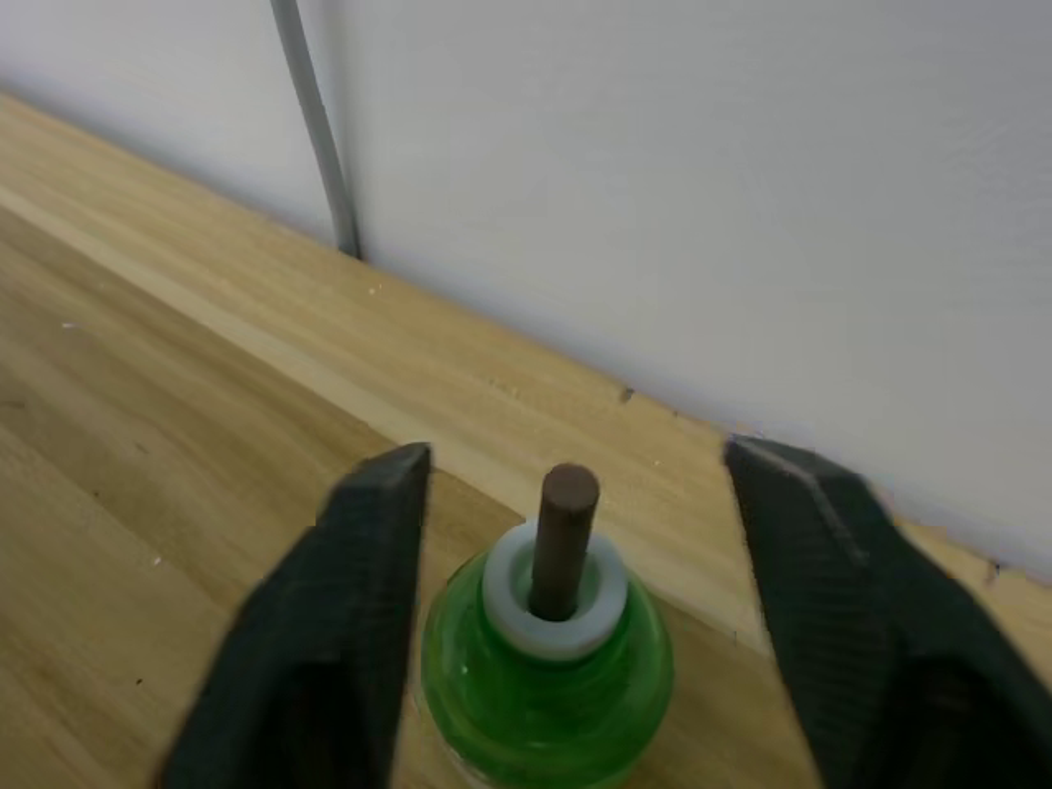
### If you measured the thin brown wick with a tape, what would you get along its longest side in mm? Just the number.
23

### I'd like the distance from the camera to the green liquid bottle. Use mm. Just the number.
92

### How far into the scene is the thin brown wick, counting from the camera in mm? Just the number.
87

### How far are the thin brown wick and the green liquid bottle from each other in mm? Just the number.
20

